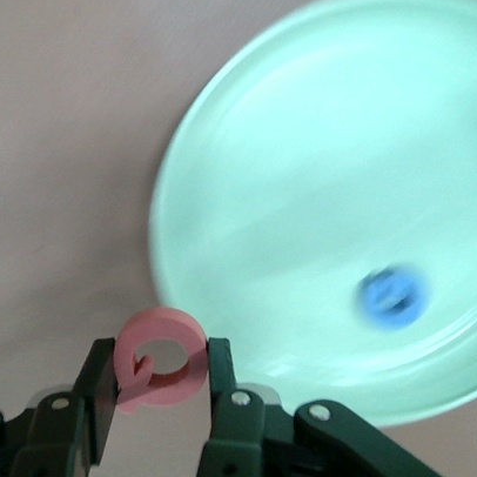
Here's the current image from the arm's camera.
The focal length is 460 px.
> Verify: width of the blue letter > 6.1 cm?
No.
